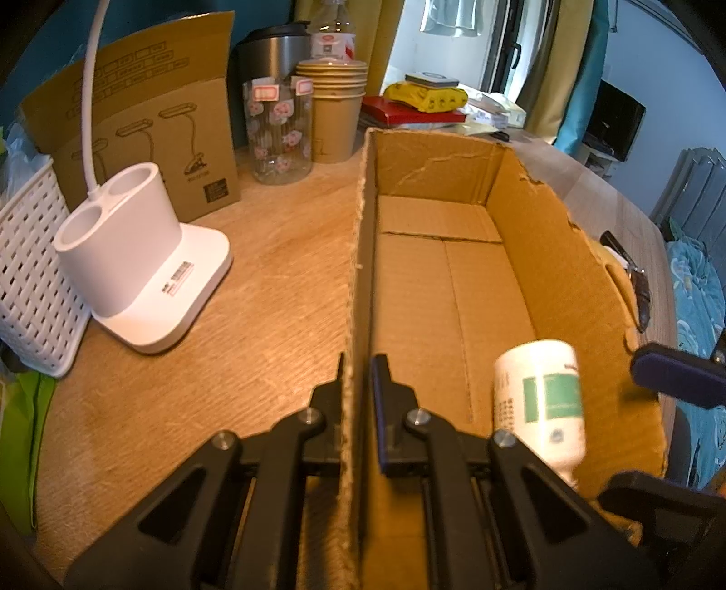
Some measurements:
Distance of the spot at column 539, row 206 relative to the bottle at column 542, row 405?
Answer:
Approximately 13.5 centimetres.
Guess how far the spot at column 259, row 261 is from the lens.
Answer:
Approximately 18.4 centimetres.
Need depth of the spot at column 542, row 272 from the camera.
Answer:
Approximately 15.4 centimetres.
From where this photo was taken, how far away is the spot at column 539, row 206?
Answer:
Approximately 15.7 centimetres.
